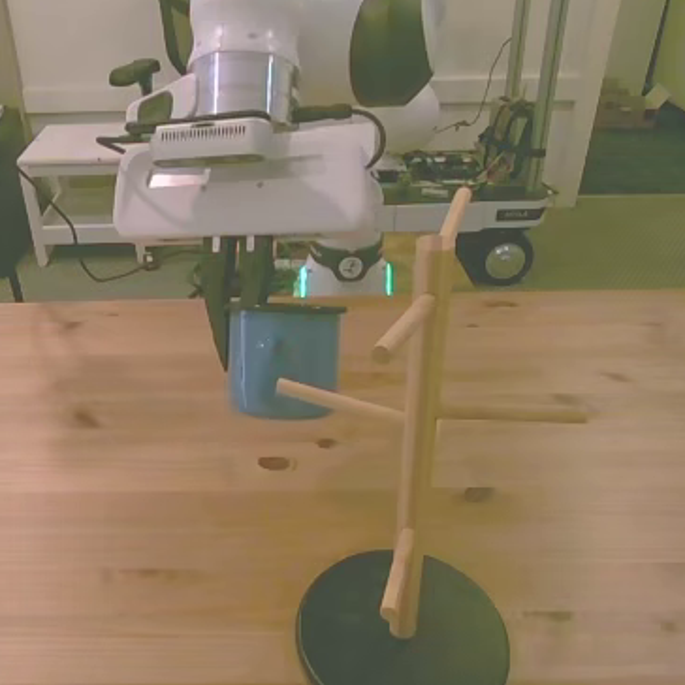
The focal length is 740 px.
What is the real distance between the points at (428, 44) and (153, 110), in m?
0.223
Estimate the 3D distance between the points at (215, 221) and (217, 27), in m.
0.138
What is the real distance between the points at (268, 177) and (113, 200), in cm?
12.7
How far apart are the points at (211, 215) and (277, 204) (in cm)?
5.2
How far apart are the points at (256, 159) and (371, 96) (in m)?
0.130
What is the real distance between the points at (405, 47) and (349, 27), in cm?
4.7
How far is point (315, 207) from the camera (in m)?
0.524
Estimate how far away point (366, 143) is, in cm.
52.9
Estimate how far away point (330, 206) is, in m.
0.520
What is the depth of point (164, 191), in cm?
56.7
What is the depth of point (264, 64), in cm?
52.7
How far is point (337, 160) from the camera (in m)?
0.520
